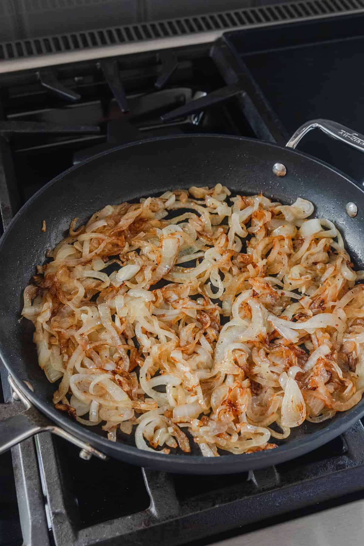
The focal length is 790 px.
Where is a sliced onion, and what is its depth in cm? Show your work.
Location: (292, 405)
Endpoints: (291, 377), (293, 426)
Apparent span = √((293 - 291)² + (426 - 377)²) = 49 px
Physical span ≈ 3.8 cm
Distance = focal length · physical span / apparent span = 790 · 3.8 / 49 = 61.3 cm
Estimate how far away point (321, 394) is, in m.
0.610
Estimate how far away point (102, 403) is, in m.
0.614
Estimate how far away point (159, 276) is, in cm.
70.8
